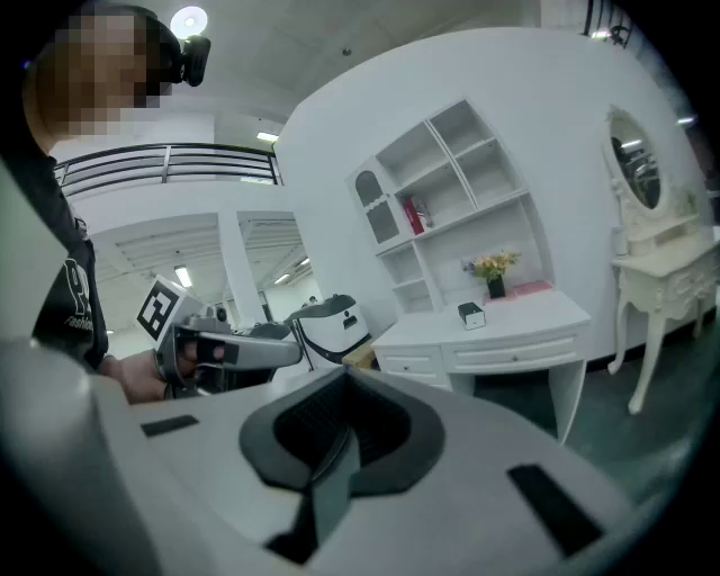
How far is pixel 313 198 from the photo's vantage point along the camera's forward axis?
6.062 ft

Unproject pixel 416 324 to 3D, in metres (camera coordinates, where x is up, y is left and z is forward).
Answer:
(-0.232, -0.402, 1.009)

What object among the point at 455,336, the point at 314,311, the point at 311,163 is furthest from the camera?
the point at 311,163

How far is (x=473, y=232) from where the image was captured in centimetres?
95.7

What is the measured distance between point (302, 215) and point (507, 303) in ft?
7.38

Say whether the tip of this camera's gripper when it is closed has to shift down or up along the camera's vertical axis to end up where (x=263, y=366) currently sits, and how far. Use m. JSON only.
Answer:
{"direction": "down", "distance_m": 0.025}

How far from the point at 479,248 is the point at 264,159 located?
3.16 meters

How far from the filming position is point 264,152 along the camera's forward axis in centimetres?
216.7

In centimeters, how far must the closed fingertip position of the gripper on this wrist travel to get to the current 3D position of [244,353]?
10.5

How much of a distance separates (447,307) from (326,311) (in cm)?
88.7

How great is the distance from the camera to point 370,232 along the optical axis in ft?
3.88

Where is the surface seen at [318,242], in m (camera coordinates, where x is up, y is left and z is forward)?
(0.537, 0.397, 1.965)

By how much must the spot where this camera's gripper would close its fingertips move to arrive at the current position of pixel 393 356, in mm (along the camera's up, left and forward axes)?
(-317, -227, 758)

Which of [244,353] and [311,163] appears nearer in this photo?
[244,353]

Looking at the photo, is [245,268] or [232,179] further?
[232,179]

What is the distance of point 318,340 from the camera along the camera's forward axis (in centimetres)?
127.4

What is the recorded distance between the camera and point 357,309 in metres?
1.51

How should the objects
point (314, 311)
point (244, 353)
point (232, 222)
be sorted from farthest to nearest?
point (232, 222), point (314, 311), point (244, 353)

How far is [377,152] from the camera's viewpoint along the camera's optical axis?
968 millimetres

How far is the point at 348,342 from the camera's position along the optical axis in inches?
51.53

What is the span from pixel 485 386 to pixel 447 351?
0.78 m

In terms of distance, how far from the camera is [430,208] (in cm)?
109.3

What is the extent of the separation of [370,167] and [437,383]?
1.38m

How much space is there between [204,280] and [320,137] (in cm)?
412.7

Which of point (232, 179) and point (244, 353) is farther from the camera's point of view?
point (232, 179)

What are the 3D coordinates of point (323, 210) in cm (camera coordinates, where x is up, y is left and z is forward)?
(85.5, 32.1, 178.8)

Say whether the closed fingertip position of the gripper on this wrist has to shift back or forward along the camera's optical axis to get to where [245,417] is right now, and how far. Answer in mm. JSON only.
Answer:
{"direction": "back", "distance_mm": 55}
